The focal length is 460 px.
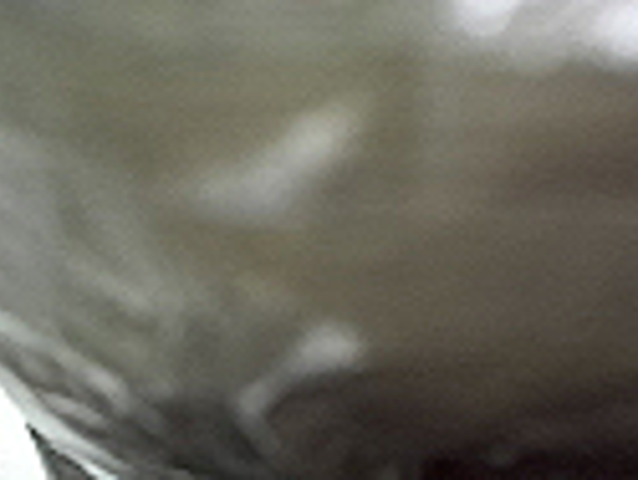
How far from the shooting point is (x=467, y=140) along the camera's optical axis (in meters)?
0.101

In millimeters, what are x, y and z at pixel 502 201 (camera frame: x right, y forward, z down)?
(40, 103, -8)

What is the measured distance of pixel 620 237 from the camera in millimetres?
102

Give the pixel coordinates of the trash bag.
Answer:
(380,257)

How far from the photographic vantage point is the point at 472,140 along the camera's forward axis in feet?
0.331

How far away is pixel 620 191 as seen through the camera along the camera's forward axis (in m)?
0.102

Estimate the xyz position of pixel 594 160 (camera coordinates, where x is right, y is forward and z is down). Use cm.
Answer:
(5.9, 10.2, -1.7)

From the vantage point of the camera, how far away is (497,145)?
3.99 inches

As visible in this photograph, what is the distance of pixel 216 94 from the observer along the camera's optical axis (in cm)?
10.5

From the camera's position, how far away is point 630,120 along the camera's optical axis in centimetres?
10.3

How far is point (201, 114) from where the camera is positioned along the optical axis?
106 millimetres
